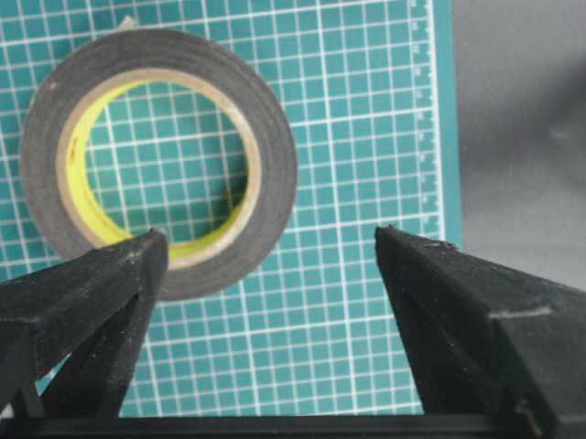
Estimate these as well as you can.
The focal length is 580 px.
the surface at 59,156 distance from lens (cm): 24.6
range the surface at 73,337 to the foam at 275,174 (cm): 15.1
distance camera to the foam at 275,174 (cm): 24.7
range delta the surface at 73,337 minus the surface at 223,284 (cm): -15.1
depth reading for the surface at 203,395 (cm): 29.6
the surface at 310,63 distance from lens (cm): 26.0
